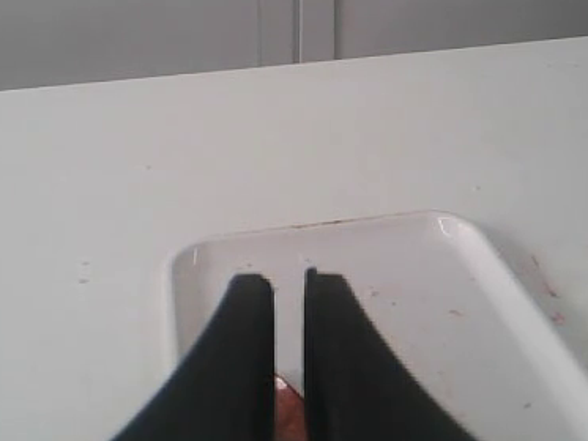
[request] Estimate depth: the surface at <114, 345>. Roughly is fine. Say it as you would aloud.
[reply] forty-three centimetres
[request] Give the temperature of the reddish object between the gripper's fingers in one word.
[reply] Unknown
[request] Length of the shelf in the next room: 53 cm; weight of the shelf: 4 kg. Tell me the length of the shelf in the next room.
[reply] 53 cm
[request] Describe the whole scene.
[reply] Two dark gripper fingers reach over a shallow white tray with rounded corners, which sits on a white surface. A reddish object is partly visible near the fingertips, and there are small reddish marks on the tray and the surface. A grey background runs along the top.
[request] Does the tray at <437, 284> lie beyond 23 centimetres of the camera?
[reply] yes
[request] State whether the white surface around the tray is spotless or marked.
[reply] It is marked with a few small spots and reddish smudges.
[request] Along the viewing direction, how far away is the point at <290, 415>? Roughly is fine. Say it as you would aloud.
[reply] thirty-seven centimetres
